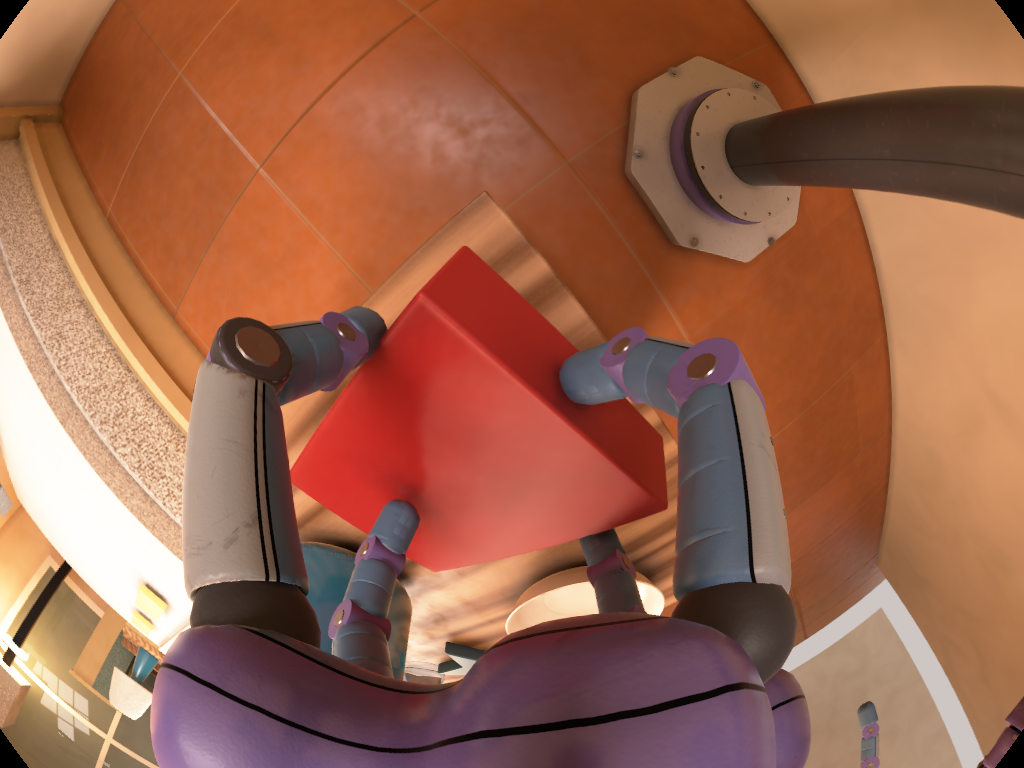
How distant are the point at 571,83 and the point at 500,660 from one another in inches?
37.34

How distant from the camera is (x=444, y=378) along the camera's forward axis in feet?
0.456

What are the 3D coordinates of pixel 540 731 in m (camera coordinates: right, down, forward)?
(0.002, 0.026, 0.019)

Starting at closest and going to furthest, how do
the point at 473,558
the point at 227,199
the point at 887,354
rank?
the point at 473,558 → the point at 227,199 → the point at 887,354

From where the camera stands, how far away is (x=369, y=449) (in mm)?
183

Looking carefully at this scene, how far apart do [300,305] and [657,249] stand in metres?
0.921

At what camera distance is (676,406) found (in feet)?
0.308

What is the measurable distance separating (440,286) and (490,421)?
0.057 metres

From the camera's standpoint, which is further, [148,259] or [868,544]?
[868,544]

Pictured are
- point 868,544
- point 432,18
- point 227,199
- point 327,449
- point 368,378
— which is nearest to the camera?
point 368,378

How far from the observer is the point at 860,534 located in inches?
57.86

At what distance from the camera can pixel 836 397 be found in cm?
101.8

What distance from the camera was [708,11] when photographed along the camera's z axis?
0.515 meters

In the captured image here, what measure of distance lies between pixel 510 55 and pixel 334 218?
1.868 feet

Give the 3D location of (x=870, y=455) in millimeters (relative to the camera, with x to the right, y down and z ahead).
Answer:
(1719, 343, 1169)

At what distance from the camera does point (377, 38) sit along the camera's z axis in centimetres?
56.9

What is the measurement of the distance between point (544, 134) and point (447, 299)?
789mm

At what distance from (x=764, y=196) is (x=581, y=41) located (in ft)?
1.809

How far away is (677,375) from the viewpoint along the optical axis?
0.296ft

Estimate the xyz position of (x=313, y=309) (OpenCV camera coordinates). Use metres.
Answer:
(-0.518, -0.195, 0.864)

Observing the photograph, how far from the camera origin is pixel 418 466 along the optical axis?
18.2cm

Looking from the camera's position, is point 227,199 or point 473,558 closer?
point 473,558

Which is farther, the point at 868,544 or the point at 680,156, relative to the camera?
the point at 868,544
